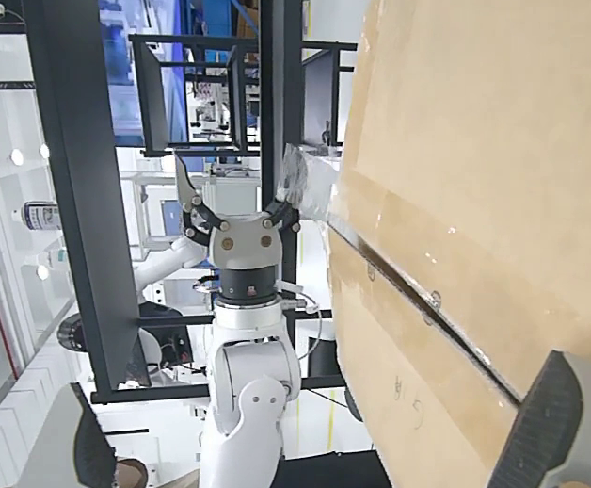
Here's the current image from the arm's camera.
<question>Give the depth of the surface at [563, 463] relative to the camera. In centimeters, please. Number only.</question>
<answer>6.5</answer>
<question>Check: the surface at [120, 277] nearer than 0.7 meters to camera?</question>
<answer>no</answer>
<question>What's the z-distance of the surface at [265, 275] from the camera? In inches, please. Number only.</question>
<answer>19.0</answer>
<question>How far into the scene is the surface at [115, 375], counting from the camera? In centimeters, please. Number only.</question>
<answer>80.9</answer>
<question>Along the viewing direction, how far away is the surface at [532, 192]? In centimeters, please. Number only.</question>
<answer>11.4</answer>
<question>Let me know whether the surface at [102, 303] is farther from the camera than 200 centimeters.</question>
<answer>no</answer>
